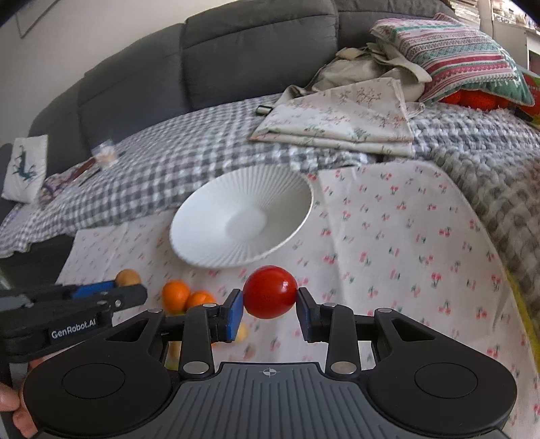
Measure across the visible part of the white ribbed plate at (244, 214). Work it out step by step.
True span: about 21.1 cm
Opposite edges: (170, 241), (312, 192)
Span in pixels = sqrt((312 - 170)^2 + (241 - 192)^2) = 150 px
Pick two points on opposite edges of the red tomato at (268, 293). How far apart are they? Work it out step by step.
True span: about 3.1 cm
Opposite edges: (265, 318), (273, 266)
Span in pixels = sqrt((273 - 265)^2 + (318 - 266)^2) = 53 px
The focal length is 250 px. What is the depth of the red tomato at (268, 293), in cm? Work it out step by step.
Distance = focal length * true span / span in pixels = 250 * 3.1 / 53 = 14.6 cm
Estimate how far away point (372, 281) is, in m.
0.266
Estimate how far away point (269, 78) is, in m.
0.731
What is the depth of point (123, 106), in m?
0.827
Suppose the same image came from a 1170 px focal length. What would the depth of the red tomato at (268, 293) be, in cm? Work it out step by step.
Distance = focal length * true span / span in pixels = 1170 * 3.1 / 53 = 68.4 cm
